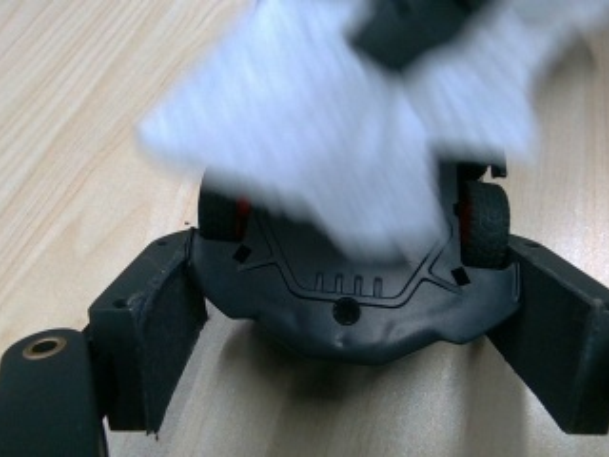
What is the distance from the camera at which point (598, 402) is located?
6.4cm

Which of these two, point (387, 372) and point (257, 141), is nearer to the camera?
point (257, 141)

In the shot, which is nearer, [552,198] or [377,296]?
[377,296]

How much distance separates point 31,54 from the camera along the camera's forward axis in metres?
0.192

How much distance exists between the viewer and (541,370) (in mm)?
72

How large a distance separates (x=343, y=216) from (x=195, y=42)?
141 millimetres

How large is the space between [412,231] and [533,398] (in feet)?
0.191

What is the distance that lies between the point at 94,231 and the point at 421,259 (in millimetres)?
110

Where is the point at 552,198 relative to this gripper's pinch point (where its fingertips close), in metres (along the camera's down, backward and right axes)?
(-0.016, -0.004, 0.062)

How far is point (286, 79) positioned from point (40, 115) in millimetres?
148

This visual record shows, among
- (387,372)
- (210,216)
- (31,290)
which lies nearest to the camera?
(210,216)

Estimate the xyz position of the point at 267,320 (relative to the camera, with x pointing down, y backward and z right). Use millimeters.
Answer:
(17, -75, -7)

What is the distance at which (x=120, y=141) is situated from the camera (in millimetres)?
155

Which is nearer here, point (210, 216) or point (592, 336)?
point (592, 336)

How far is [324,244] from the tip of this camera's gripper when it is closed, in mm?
36

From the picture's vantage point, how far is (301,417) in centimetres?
10.0

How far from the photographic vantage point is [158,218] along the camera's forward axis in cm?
13.5

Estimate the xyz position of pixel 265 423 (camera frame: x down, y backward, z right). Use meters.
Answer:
(0.048, -0.100, -0.009)

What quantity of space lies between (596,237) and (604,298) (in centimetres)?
5.9

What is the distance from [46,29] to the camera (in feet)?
0.657

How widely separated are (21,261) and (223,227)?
0.094m

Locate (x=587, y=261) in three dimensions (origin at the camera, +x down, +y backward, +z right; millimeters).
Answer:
(9, -108, 74)

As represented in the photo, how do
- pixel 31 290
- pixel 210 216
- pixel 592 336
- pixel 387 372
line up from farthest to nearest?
pixel 31 290, pixel 387 372, pixel 210 216, pixel 592 336

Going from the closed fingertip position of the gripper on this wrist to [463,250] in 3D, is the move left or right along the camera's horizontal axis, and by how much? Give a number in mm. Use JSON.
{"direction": "right", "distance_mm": 20}

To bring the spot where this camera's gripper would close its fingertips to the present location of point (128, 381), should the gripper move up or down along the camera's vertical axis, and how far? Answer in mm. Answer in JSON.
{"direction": "down", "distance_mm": 17}

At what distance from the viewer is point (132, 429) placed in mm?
68

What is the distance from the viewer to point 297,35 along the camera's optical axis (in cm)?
7.0
